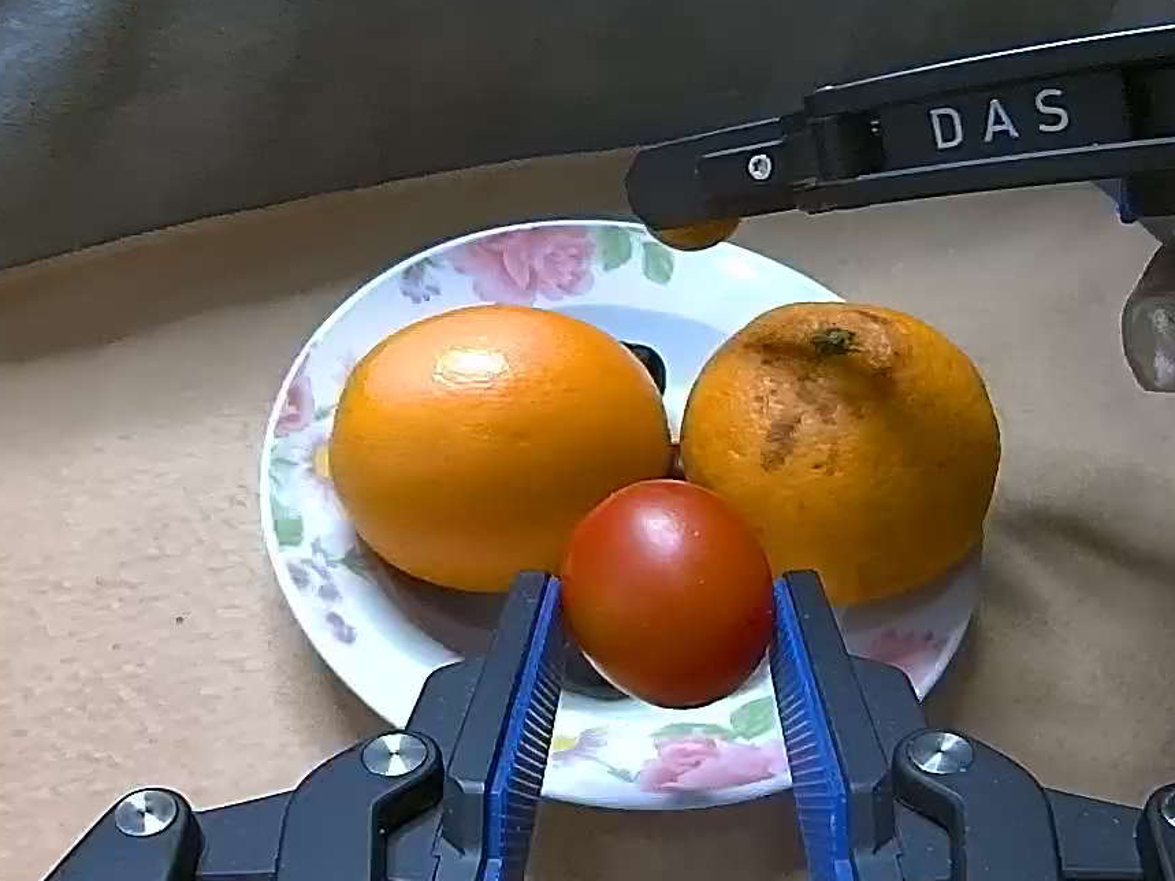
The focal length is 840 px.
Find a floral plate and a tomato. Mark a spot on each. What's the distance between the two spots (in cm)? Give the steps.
Floral plate: pixel (376, 627), depth ≈ 16.4 cm
Tomato: pixel (665, 577), depth ≈ 10.7 cm
Offset in the image plane ≈ 6.6 cm
Depth offset = 16.4 - 10.7 = 5.7 cm
Straight-line distance = √(offset in the image plane² + depth offset²) = √(6.6² + 5.7²) = 8.7 cm
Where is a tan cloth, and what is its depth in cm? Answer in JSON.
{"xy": [18, 558], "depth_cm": 17.3}
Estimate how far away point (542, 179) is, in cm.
30.2
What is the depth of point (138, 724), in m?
0.154
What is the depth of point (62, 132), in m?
0.193
